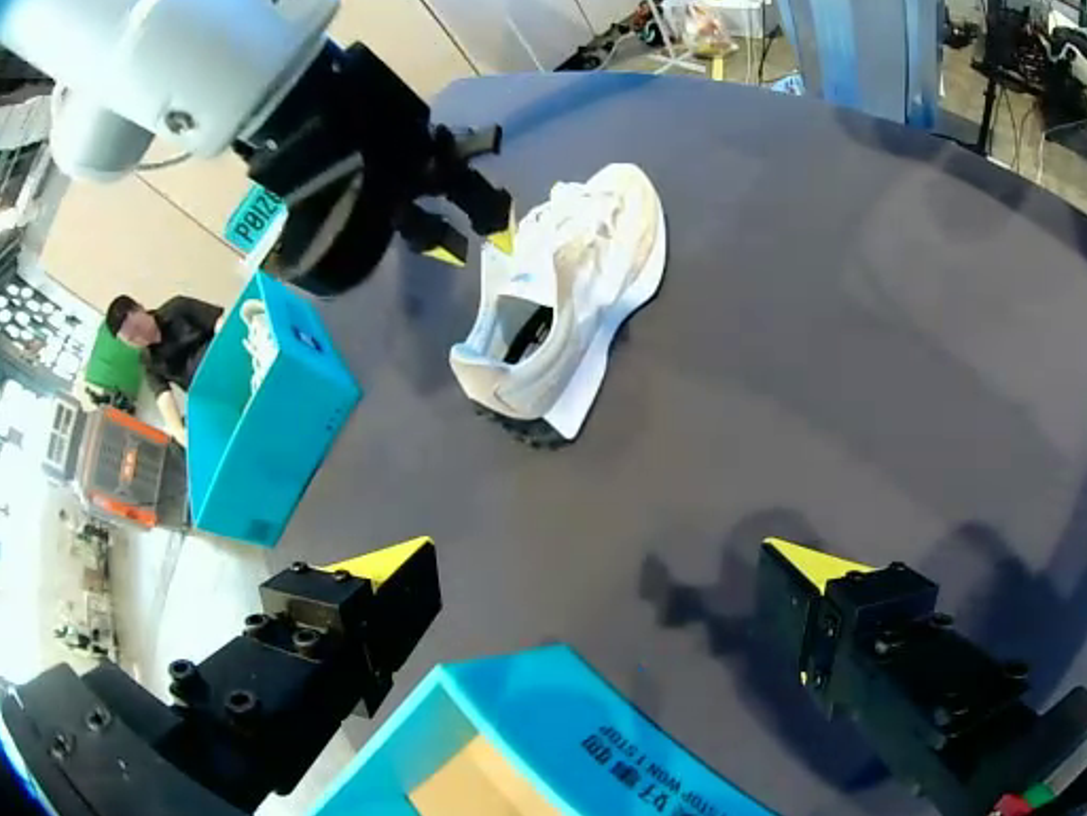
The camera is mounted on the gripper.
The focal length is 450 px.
[request] Compared with the box near (539,749), is the sneaker farther from the camera or closer to it?
[reply] farther
[request] To head to the box near (539,749), should the sneaker move down or up in the image?
[reply] down
[request] Robot gripper fingers open to 320 mm: is the sneaker narrow enough to fit between them?
[reply] yep
